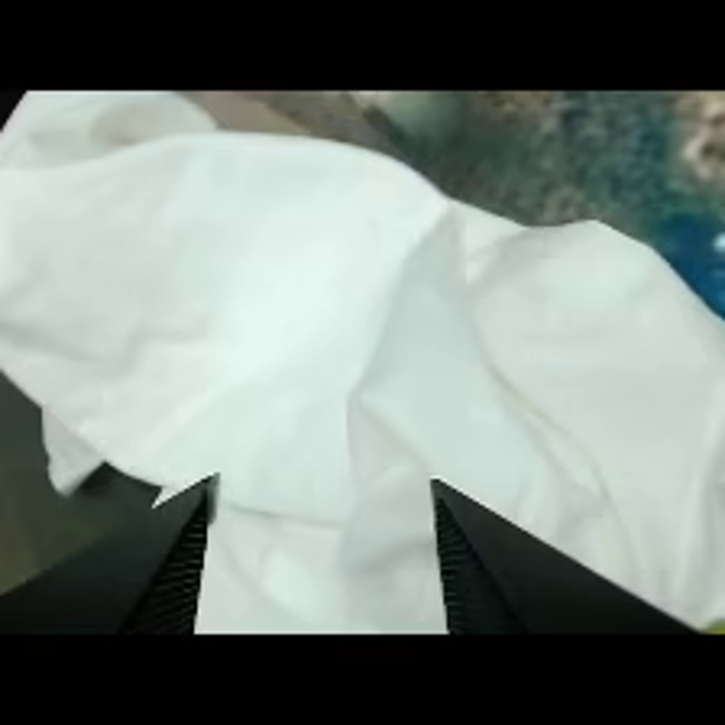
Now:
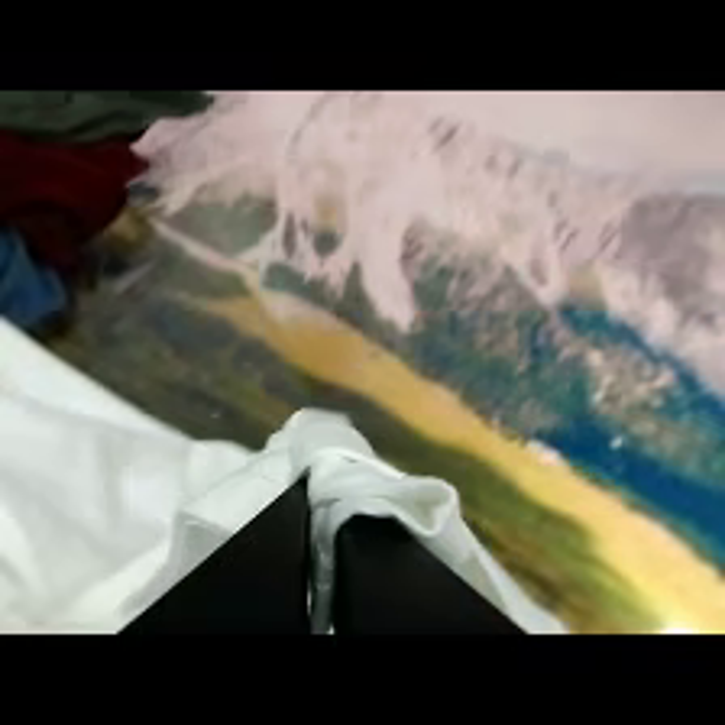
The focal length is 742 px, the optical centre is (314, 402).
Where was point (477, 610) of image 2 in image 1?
on the gripper
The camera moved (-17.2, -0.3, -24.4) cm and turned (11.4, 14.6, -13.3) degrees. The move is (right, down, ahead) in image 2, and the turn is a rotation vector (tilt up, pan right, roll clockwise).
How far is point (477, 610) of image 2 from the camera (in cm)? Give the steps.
In image 1: it moves with the camera, so can't triangulate
Depth ≈ 12.8 cm
